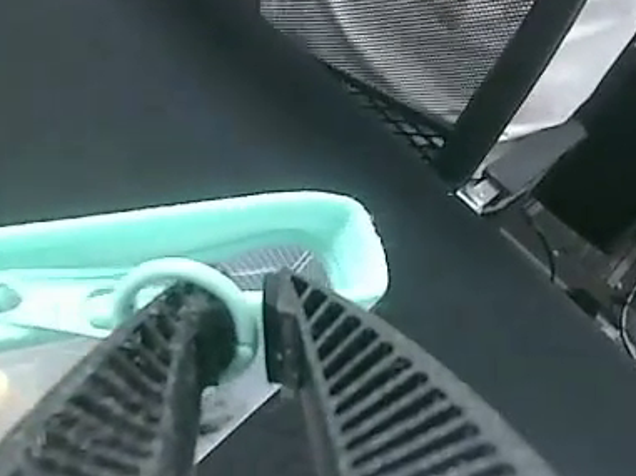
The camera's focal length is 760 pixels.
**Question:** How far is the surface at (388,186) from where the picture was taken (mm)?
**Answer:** 533 millimetres.

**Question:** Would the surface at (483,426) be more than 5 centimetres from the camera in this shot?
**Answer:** yes

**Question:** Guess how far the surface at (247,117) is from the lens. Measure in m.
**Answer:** Estimated at 0.520 metres.

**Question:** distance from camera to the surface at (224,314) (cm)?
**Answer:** The camera is 13.2 centimetres from the surface at (224,314).

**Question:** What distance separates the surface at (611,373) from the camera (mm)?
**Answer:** 500 millimetres.

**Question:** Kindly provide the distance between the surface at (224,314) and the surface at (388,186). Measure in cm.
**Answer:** Straight line: 41.0 centimetres.

